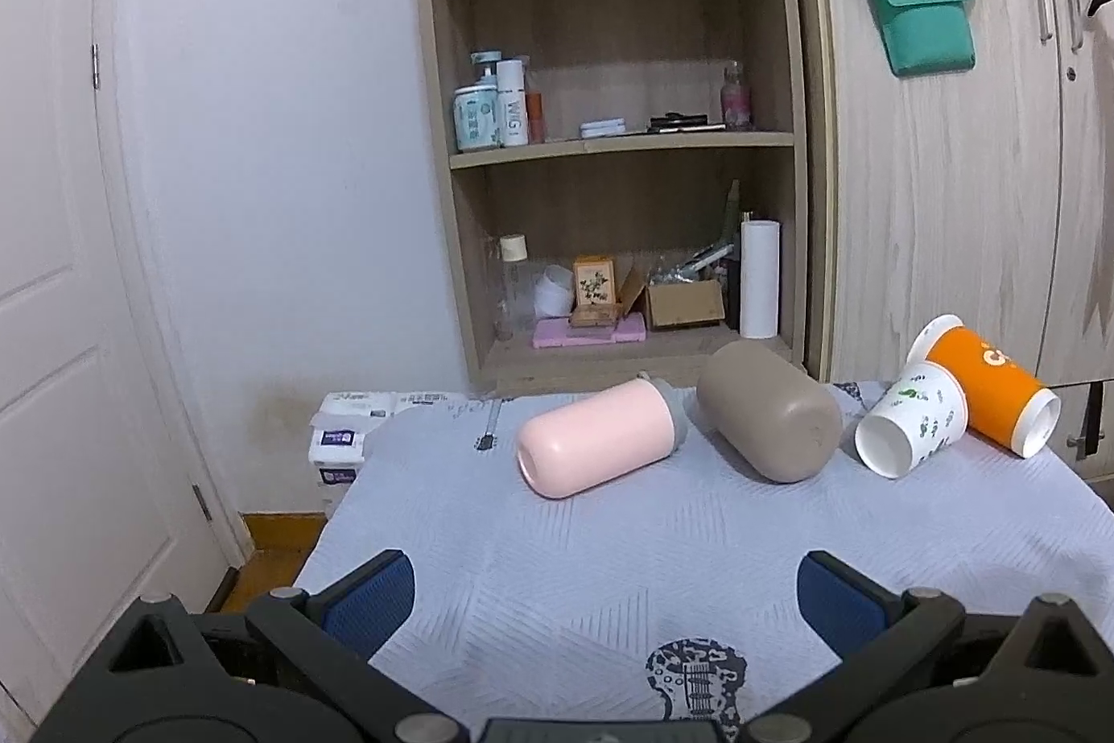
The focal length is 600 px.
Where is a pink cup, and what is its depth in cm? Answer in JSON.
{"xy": [612, 432], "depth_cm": 41.3}
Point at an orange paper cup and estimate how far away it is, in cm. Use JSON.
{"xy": [1014, 410], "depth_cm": 39.9}
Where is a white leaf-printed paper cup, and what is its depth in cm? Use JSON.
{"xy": [920, 418], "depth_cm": 38.8}
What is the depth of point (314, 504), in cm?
140.1
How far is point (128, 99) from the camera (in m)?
0.905
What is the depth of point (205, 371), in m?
1.238
